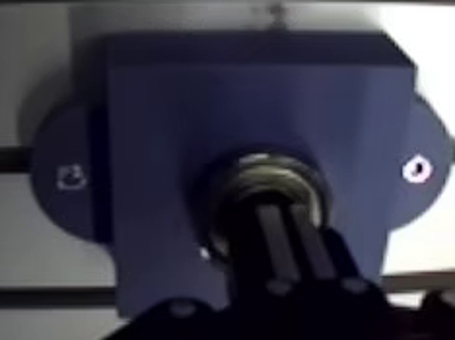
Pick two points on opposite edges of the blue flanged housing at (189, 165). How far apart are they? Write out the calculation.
Real size ≈ 11.5 cm
Edge pixels: (33, 189), (444, 127)
Apparent size = √((444 − 33)² + (189 − 127)²) = 416 px
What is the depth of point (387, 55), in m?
0.178
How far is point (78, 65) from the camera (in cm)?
19.5
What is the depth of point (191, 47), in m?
0.180
